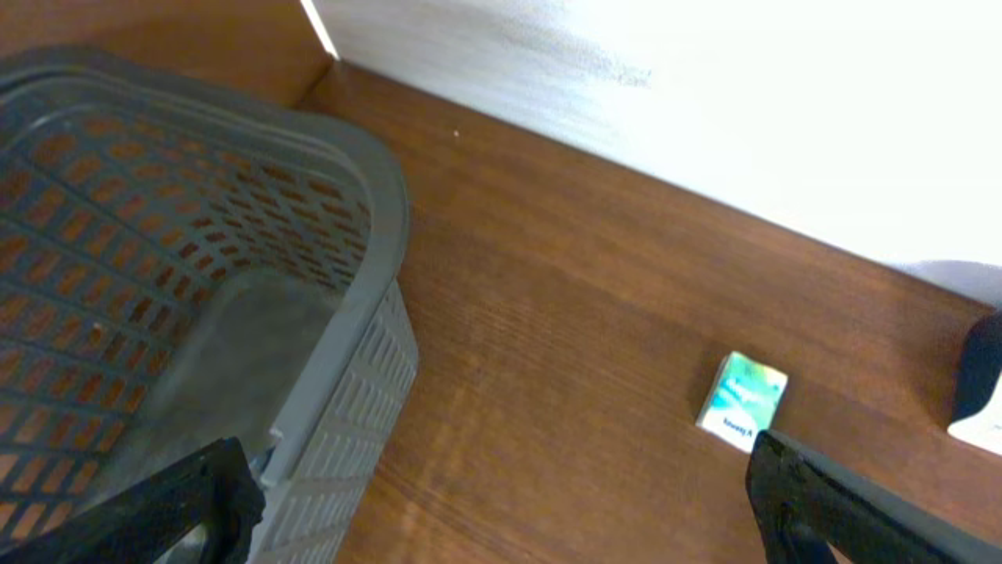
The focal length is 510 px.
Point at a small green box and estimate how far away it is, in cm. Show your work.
Pixel: (749, 384)
Endpoints: (725, 439), (759, 363)
Apparent size = √((759 − 725)² + (439 − 363)²) = 83 px
True size ≈ 7.7 cm
Distance = focal length × true size / apparent size = 510 × 7.7 / 83 = 47.3 cm
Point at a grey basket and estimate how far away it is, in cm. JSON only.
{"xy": [204, 232], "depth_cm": 46.3}
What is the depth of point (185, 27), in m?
0.492
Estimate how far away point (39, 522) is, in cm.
41.7
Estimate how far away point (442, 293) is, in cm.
54.3
